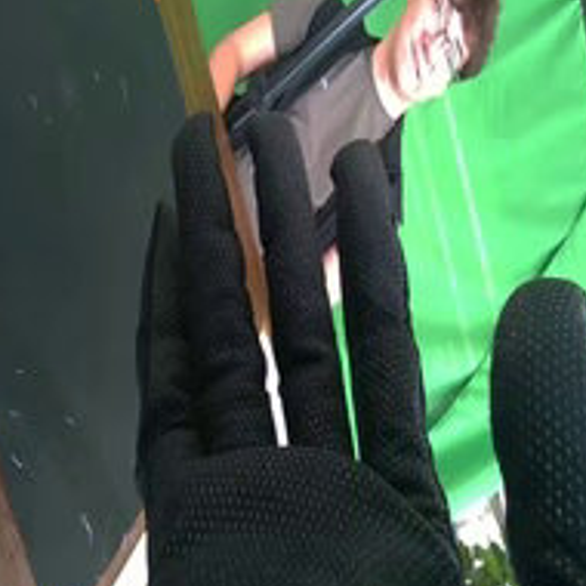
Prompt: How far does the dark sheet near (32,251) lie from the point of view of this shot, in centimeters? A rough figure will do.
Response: From the lens, the dark sheet near (32,251) is about 18 centimeters away.

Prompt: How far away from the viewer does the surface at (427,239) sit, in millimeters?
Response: Seen from the camera, the surface at (427,239) lies at a depth of 1406 millimeters.

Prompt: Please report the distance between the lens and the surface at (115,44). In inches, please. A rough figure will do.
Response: From the viewpoint of this photo, the surface at (115,44) is 12 inches away.

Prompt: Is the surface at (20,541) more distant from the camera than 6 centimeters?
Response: yes

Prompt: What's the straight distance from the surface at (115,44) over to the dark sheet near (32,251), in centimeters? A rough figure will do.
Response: The segment joining the surface at (115,44) and the dark sheet near (32,251) has a length of 17 centimeters.

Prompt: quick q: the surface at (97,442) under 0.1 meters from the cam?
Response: no

